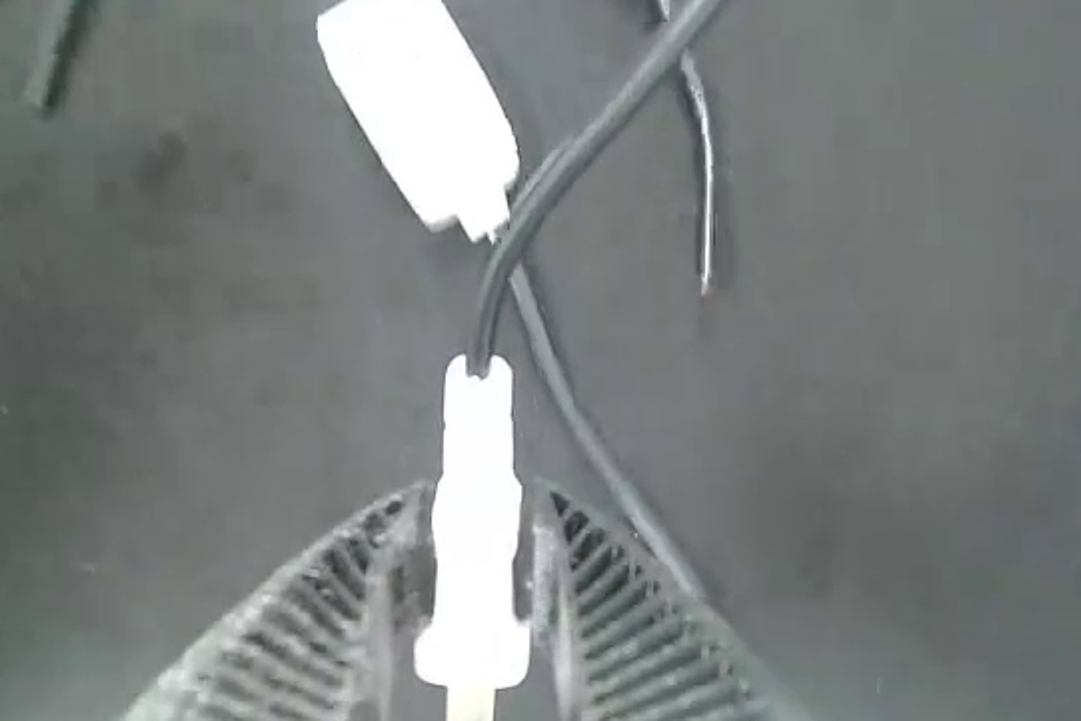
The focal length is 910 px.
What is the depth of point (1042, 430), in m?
0.25
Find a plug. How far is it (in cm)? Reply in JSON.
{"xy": [476, 426], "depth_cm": 13.4}
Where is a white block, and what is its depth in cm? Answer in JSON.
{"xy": [414, 98], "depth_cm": 21.2}
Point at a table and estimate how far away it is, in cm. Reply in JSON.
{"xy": [942, 526], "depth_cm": 24.3}
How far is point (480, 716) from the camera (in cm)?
12.7
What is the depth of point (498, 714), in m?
0.23
